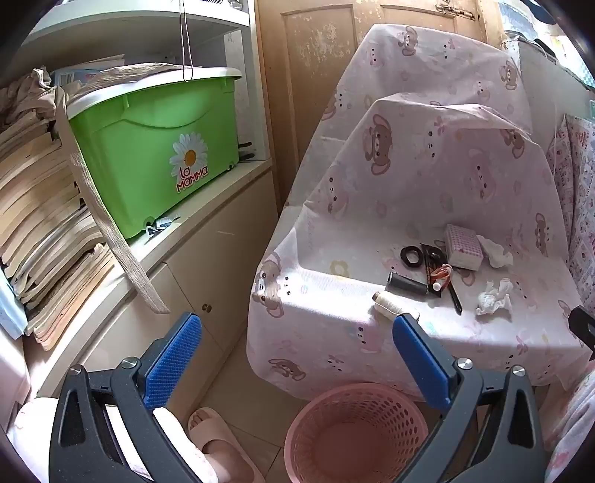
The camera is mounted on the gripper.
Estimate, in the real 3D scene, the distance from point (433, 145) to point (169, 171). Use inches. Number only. 17.9
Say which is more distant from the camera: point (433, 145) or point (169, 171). point (169, 171)
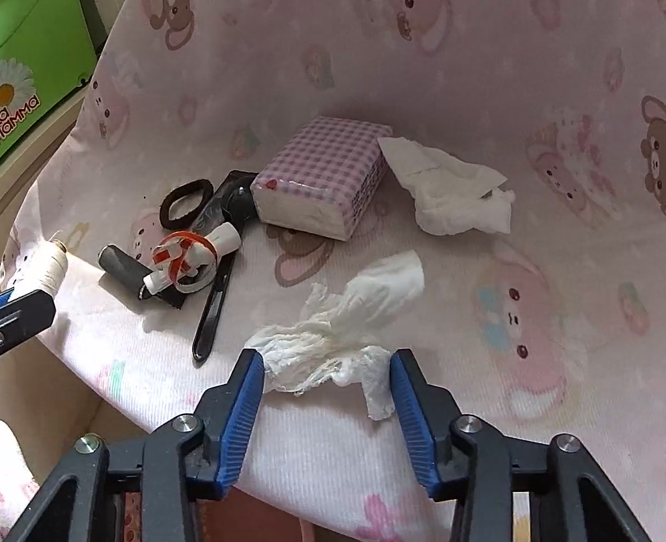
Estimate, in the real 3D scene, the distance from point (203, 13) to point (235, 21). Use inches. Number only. 1.4
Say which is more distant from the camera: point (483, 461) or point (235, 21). point (235, 21)
